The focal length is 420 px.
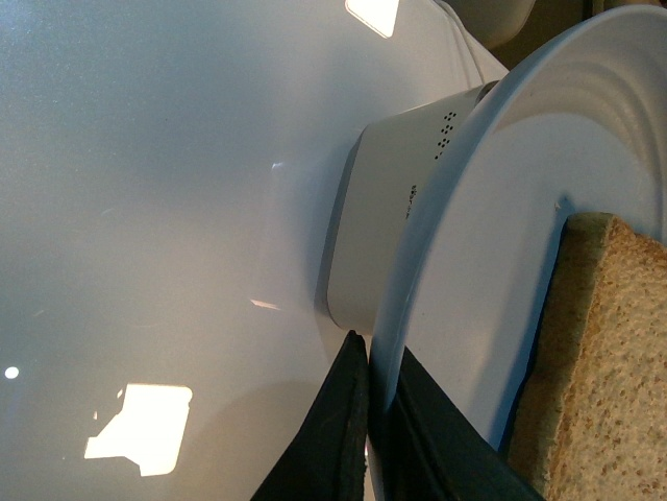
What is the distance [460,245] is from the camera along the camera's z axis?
0.119m

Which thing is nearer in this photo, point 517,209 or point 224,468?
point 517,209

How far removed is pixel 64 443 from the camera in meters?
0.317

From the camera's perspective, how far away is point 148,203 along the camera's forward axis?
14.05 inches

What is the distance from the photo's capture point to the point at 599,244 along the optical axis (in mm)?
147

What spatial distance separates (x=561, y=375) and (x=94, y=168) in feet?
1.144

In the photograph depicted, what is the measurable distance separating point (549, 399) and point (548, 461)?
0.74 inches

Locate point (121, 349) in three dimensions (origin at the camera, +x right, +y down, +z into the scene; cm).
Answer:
(-17.5, 7.7, 34.3)

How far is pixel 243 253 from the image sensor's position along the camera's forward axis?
40.7 centimetres

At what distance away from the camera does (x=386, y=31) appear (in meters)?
0.523

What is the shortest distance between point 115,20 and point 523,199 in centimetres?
36.3

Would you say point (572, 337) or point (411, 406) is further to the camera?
point (572, 337)

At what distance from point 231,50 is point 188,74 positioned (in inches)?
2.15

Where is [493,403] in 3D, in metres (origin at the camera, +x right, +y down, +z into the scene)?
(0.052, 0.048, 0.135)

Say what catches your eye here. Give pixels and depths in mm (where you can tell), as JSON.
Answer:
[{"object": "toaster", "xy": [386, 210]}, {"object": "bread", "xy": [604, 376], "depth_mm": 138}, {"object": "plate", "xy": [500, 210], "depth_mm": 129}]

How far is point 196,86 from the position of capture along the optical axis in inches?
15.02

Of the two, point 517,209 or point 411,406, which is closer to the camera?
point 411,406

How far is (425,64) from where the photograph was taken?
56.7cm
